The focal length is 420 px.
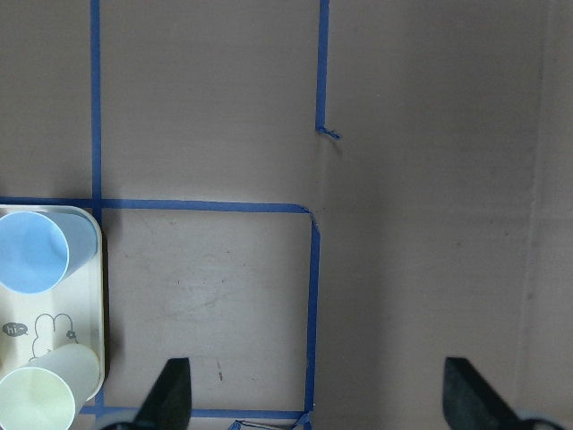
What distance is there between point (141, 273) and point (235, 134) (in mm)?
186

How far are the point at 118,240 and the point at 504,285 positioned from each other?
433mm

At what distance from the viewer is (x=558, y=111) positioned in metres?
0.449

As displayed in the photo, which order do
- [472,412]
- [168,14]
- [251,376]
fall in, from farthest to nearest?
1. [251,376]
2. [168,14]
3. [472,412]

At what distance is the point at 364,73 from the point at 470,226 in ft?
0.668

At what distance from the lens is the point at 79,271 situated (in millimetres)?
460

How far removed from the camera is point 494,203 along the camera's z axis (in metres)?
0.457

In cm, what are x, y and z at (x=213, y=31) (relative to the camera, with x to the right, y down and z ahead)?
(-7.9, -19.4, 43.6)

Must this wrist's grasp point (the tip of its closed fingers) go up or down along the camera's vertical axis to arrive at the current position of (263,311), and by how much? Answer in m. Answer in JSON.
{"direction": "down", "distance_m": 0.049}

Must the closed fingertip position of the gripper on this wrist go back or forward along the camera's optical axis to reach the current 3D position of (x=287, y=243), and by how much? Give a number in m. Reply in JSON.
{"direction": "forward", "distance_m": 0.299}

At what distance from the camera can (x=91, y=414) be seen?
1.568 feet

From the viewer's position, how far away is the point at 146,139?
1.466 feet

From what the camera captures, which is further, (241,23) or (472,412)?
(241,23)

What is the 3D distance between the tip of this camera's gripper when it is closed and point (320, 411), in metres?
0.360

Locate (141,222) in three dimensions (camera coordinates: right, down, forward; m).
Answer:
(-0.162, 0.006, 0.456)

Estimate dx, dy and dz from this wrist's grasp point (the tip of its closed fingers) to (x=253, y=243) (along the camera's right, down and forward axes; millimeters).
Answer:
(-51, -28, 298)

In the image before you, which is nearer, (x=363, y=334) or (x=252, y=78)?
(x=252, y=78)

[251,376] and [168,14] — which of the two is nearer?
[168,14]

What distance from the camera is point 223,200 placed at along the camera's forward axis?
454 mm

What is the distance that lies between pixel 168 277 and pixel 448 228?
31.5 centimetres

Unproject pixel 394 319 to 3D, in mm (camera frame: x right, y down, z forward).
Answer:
(119, 116, 469)

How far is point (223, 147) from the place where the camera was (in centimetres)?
44.8

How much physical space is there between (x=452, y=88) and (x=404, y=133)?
0.230 feet

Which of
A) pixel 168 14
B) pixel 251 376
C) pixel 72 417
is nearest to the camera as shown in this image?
pixel 72 417

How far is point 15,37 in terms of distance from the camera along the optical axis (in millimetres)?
434

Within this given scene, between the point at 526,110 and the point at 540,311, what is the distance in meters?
0.225

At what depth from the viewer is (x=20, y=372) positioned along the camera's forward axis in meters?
0.410
